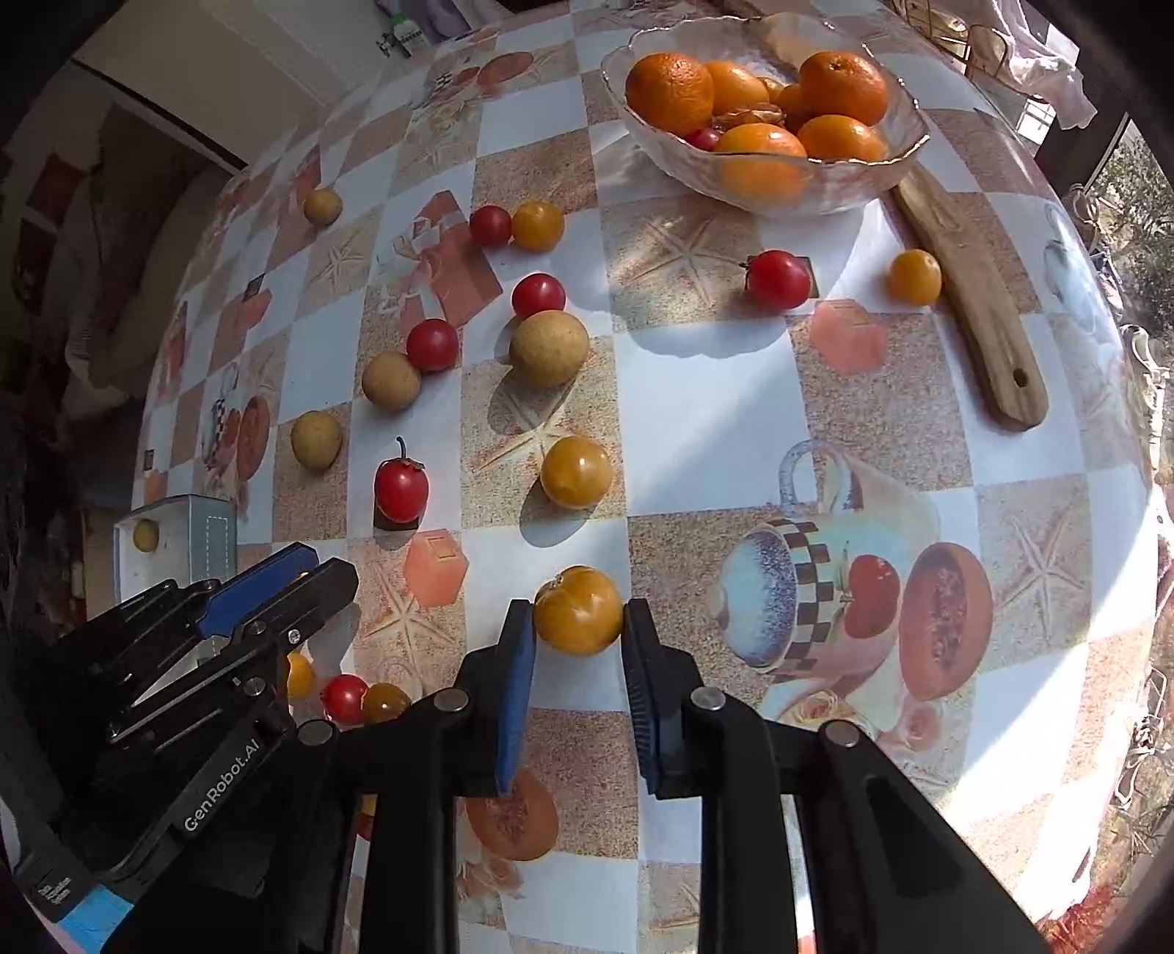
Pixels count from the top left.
Which of the dark tomato at <434, 346> or the larger yellow-orange tomato at <577, 607> would a wiper moving downward from the image's top border reach sooner?
A. the larger yellow-orange tomato
B. the dark tomato
B
Suppose the lens is sharp at the distance of the dark tomato at <434, 346>. Is the larger yellow-orange tomato at <577, 607> blurry from being behind the focus or in front of the focus?
A. behind the focus
B. in front of the focus
B
